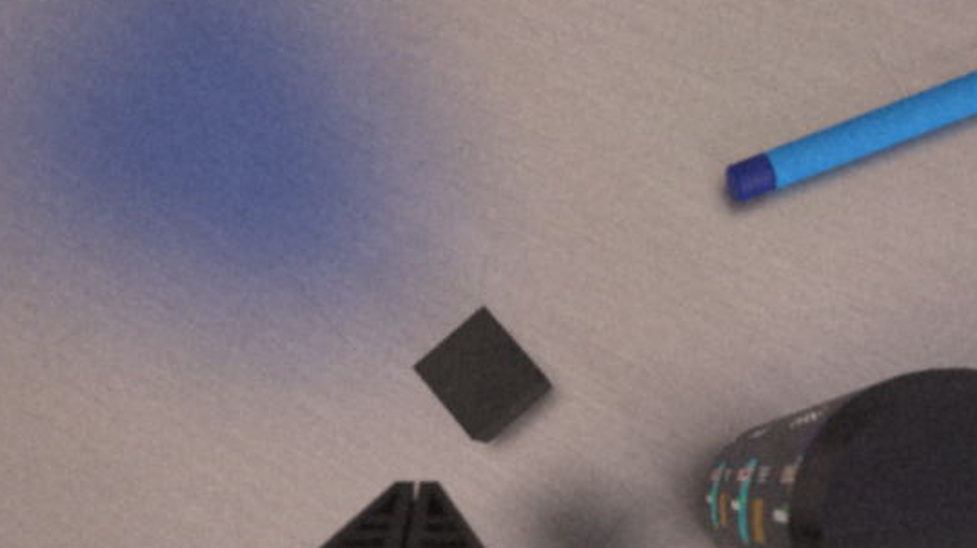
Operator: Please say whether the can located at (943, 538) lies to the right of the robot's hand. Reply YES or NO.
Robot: YES
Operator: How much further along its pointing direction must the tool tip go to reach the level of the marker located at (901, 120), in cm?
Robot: 14.8 centimeters
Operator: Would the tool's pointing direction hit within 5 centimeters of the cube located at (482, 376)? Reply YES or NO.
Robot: YES
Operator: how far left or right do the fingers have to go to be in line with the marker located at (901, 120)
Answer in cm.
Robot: right 14.4 centimeters
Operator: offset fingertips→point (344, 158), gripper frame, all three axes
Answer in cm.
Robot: left 4.2 centimeters; up 4.0 centimeters; forward 18.9 centimeters
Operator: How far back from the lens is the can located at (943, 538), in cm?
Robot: 11.8 centimeters
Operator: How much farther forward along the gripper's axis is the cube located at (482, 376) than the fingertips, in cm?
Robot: 11.3 centimeters
